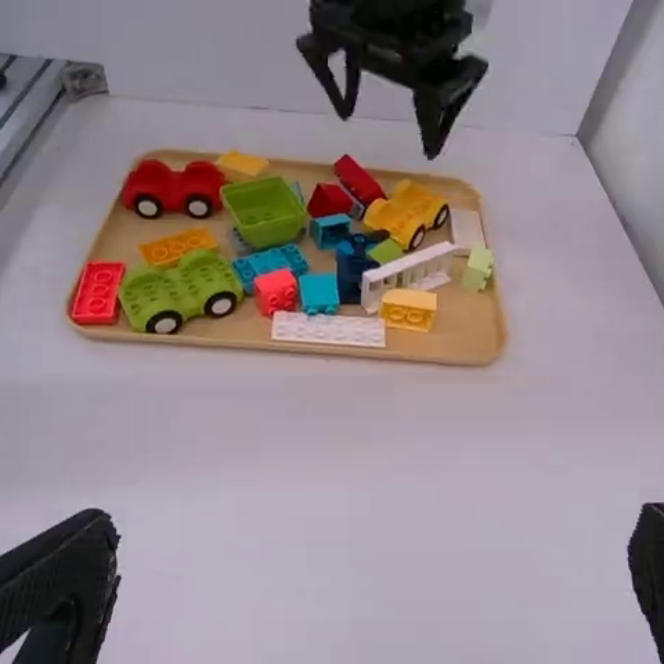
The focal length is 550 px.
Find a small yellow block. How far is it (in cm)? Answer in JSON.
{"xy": [238, 166], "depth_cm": 57.8}
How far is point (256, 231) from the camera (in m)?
0.488
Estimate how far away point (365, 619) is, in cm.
33.5
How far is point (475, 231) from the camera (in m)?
0.570
